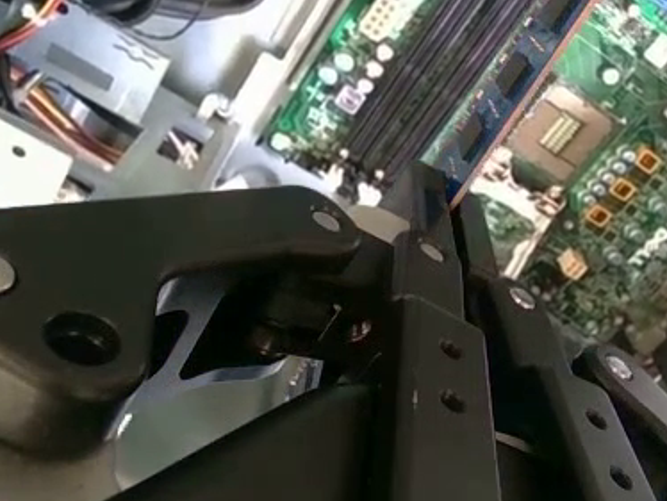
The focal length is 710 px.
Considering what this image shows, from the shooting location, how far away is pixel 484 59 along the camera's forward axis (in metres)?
0.313

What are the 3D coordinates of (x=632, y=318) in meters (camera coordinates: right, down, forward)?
(0.169, 0.039, 0.384)

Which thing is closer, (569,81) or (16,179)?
(16,179)

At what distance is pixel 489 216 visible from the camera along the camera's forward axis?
0.359m

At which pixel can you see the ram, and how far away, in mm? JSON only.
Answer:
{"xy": [527, 73], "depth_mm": 151}

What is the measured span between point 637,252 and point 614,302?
0.033 metres

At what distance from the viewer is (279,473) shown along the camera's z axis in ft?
0.237

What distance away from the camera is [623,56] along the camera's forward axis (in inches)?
12.29

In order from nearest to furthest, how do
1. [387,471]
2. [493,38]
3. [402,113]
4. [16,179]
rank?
[387,471]
[16,179]
[493,38]
[402,113]

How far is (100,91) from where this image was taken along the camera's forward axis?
29.5 cm

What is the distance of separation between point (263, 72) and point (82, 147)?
0.090 meters

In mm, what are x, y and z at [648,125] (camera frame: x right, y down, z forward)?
(153, -61, 328)

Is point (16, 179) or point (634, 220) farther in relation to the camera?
point (634, 220)

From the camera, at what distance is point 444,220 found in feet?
0.455

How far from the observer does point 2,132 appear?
0.195 meters

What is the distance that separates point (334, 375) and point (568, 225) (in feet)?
0.908

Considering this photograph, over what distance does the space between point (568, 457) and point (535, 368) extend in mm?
18

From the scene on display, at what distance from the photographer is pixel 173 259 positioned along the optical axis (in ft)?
0.290
